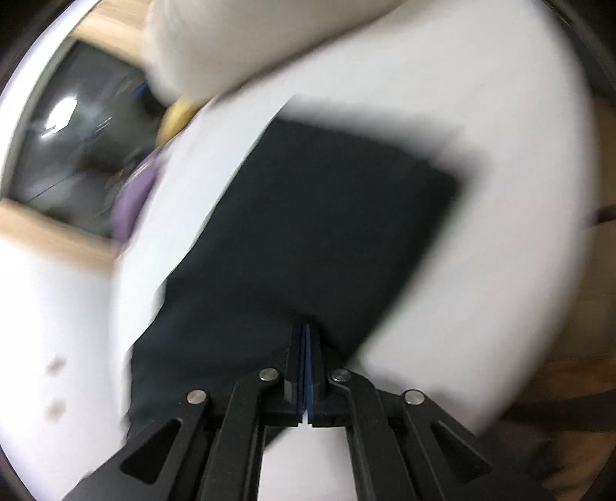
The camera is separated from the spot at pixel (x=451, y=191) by 9.5 centimeters.
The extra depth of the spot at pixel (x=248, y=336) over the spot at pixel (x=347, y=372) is 6.8 centimeters.
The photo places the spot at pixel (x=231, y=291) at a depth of 16.4 centimeters.
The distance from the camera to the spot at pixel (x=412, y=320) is 9.3 centimeters.
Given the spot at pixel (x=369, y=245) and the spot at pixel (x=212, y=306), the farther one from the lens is the spot at pixel (x=212, y=306).
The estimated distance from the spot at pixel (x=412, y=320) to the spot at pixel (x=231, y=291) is 12.3 centimeters.
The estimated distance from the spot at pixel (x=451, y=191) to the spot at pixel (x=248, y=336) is 14.5 centimeters.
